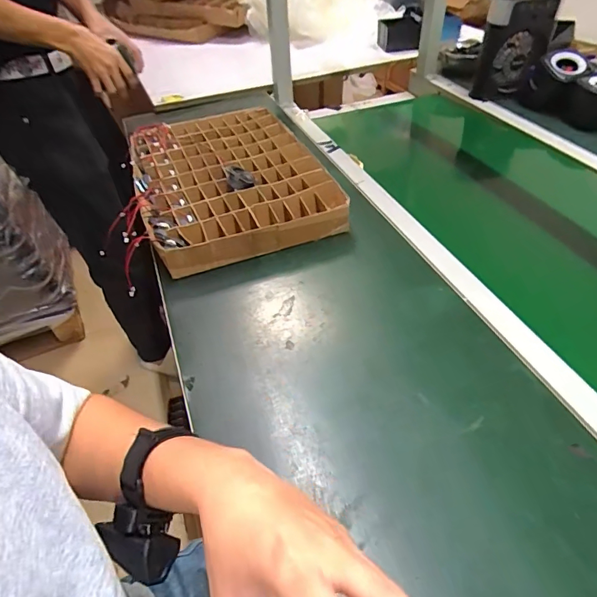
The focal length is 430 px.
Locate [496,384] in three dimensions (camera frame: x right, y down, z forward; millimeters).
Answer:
(227, 99, 489)

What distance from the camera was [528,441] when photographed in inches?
17.53

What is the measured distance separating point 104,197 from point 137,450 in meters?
0.903

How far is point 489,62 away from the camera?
0.995 m

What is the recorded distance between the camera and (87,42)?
0.920 meters

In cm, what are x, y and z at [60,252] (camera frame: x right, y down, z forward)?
(-85.8, -16.5, 153.5)

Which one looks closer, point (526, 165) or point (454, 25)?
point (526, 165)

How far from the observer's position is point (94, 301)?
1.631 m

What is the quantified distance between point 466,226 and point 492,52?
0.405 m

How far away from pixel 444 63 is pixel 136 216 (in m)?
0.968

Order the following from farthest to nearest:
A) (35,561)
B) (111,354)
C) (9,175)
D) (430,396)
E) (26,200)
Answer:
(111,354)
(26,200)
(9,175)
(430,396)
(35,561)

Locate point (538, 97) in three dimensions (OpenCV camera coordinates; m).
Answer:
(0.558, -0.467, 0.992)

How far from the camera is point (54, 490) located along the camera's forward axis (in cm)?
27.4

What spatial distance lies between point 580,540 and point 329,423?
250 mm

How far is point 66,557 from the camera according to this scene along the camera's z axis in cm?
27.3

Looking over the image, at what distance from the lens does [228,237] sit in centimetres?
64.4

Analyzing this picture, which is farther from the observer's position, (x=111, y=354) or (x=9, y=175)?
(x=111, y=354)

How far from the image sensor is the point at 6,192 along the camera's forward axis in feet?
3.930

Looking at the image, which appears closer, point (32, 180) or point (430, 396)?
point (430, 396)

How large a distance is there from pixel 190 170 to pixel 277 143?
0.180m

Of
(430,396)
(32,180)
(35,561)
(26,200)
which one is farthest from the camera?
(26,200)

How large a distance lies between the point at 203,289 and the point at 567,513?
1.702 ft

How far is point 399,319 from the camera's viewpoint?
0.577m
